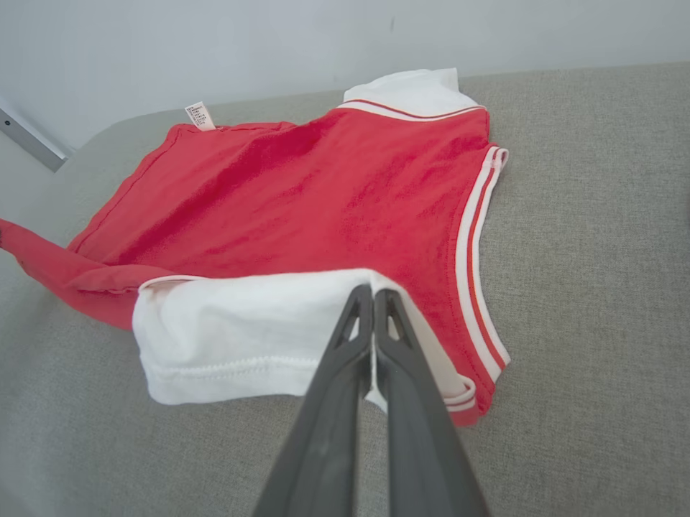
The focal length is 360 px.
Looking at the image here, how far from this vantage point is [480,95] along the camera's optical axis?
31.7 centimetres

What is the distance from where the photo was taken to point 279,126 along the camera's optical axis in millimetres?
363

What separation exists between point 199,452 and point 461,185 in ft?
0.786

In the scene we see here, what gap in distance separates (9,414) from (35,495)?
0.087 metres

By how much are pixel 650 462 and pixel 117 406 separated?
0.321 metres

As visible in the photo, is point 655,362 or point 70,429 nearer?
point 655,362

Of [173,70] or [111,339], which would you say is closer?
[111,339]

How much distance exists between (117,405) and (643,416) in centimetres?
32.3

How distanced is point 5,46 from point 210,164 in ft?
2.701

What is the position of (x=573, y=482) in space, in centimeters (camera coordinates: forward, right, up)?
(14.4, 10.1, -10.0)

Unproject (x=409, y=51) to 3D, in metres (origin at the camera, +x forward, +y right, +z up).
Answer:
(0.495, 0.092, 0.298)

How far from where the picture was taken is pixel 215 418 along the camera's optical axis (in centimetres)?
22.8

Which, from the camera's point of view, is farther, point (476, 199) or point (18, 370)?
point (18, 370)

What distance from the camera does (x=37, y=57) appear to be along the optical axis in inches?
31.29

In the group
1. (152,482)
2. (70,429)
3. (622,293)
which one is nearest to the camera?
(622,293)

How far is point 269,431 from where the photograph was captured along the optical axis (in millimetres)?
211

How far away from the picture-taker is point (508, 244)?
0.211 m

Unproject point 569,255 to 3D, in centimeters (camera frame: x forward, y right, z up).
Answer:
(19.3, 13.2, 0.2)

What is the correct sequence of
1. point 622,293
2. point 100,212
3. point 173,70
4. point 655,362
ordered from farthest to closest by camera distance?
point 173,70 → point 100,212 → point 622,293 → point 655,362

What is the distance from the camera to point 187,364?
0.482 feet

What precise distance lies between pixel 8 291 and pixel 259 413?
0.378 metres

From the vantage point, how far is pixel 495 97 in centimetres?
30.7

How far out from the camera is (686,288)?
162mm
